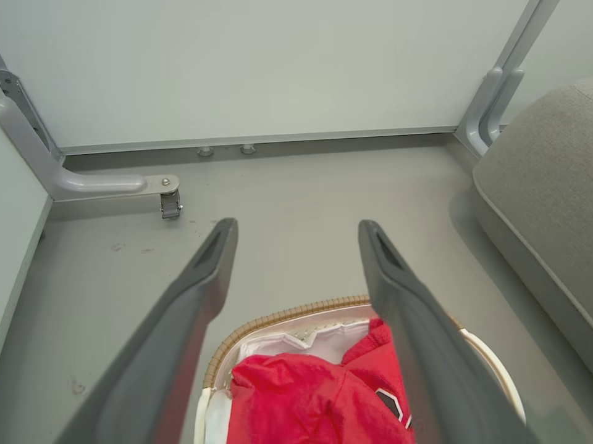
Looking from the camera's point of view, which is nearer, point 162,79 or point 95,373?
point 95,373

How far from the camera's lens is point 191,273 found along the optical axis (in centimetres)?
8.4

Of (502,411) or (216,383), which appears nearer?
(502,411)

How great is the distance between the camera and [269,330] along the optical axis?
34.0 cm

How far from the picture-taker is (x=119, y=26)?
0.436m

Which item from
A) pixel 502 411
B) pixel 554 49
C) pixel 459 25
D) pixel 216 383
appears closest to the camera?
pixel 502 411

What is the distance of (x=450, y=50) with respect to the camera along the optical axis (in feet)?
2.001

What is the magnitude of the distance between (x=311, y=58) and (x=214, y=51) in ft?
0.582

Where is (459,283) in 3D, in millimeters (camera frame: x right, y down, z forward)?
(305, 116, 570)

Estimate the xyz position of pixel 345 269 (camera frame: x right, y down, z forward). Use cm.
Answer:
(9.1, 8.8, 56.2)

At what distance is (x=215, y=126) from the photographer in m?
0.614

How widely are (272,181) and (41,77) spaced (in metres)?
0.453

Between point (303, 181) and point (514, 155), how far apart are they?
15.80 inches

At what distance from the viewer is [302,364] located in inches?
12.34

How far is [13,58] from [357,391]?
66.2 centimetres

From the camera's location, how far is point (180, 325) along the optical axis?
69 millimetres

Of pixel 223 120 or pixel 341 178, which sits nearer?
pixel 223 120

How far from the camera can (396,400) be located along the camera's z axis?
0.940ft

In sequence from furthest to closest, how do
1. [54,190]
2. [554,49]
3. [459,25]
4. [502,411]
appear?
[554,49]
[459,25]
[54,190]
[502,411]

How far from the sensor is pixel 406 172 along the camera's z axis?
76.2 cm

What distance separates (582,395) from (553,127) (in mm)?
420

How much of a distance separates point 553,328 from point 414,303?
64.7cm

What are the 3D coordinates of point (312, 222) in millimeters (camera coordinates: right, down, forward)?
(34, 1, 623)
